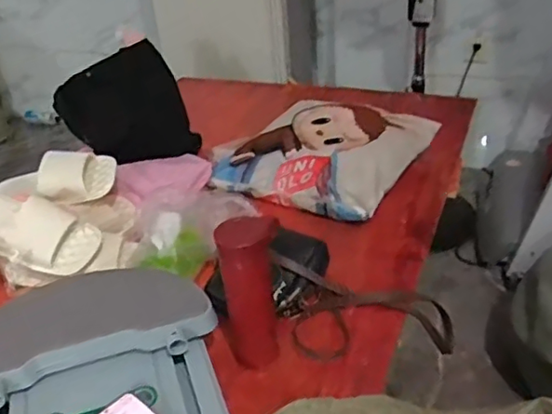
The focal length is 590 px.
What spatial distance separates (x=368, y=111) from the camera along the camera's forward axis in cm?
144.5

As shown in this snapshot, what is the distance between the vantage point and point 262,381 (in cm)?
85.9

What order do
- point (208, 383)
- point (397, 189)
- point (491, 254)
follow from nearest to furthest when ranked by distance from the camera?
point (208, 383), point (397, 189), point (491, 254)

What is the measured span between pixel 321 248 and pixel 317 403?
337 millimetres

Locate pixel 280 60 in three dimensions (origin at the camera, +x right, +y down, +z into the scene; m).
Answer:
(0.019, -0.578, 2.339)

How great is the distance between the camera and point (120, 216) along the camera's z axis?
3.974ft

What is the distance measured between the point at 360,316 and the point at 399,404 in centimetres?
18.2

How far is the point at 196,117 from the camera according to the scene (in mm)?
1907

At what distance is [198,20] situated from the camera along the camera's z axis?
2.28 meters

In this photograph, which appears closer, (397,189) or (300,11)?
(397,189)

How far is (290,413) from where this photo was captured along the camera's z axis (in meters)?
0.76

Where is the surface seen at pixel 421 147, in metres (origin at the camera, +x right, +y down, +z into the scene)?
(0.361, -0.148, 1.459)

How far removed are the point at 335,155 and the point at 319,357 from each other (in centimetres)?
52.9

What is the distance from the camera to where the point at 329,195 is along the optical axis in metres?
1.21

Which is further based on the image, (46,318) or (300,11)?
(300,11)

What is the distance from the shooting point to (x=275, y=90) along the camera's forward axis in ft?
6.48

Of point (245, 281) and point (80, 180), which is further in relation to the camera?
point (80, 180)

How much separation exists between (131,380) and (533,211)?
5.415 ft

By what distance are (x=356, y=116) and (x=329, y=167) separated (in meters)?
0.22

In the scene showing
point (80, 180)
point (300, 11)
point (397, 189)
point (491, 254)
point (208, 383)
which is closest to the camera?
point (208, 383)

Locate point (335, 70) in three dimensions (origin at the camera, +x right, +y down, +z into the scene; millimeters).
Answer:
(286, -657, 2837)

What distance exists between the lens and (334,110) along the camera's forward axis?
4.687 ft

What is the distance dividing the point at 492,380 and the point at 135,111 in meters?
1.29
